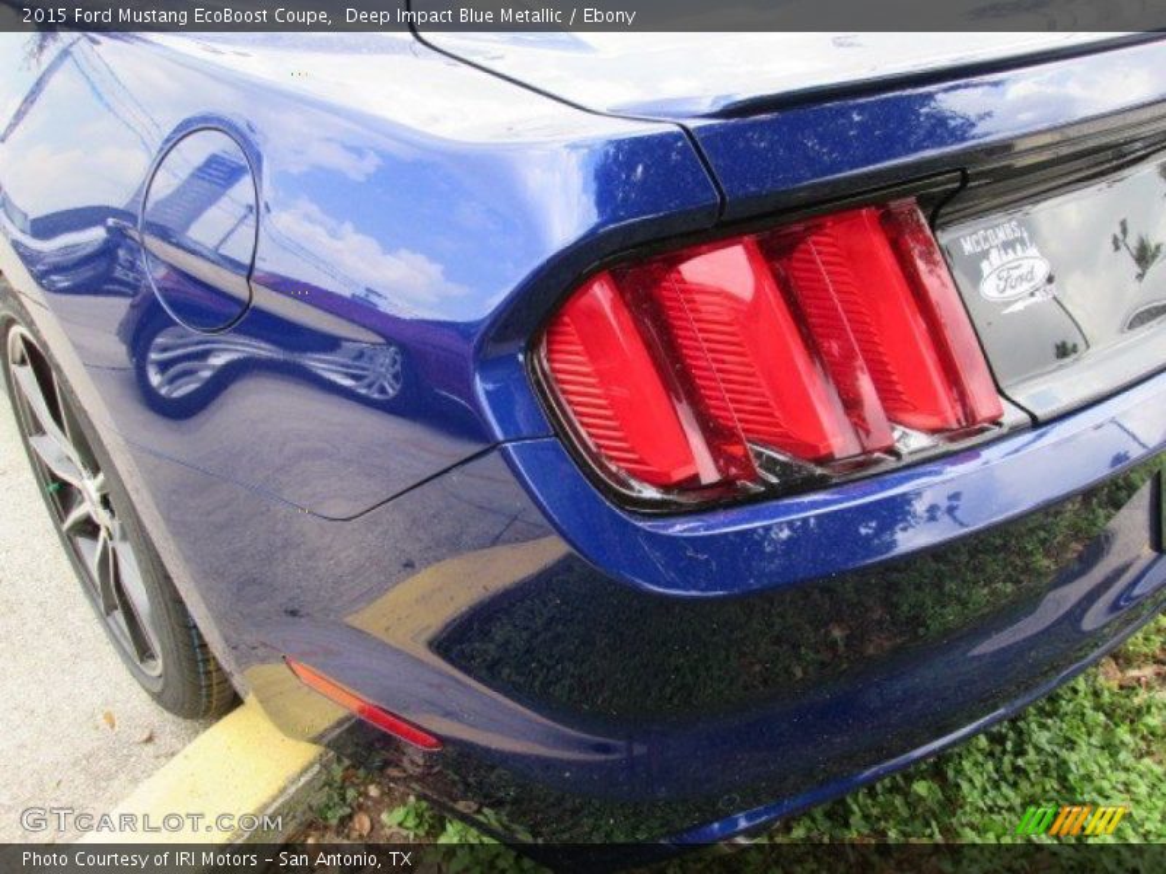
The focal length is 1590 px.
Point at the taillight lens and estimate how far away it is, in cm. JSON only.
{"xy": [771, 359], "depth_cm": 124.3}
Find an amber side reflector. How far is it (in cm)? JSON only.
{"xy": [363, 707], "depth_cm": 143.4}
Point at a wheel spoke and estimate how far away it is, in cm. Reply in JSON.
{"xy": [47, 424], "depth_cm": 201.5}
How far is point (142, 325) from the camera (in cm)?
147.0
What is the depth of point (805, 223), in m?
1.252
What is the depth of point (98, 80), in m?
1.527
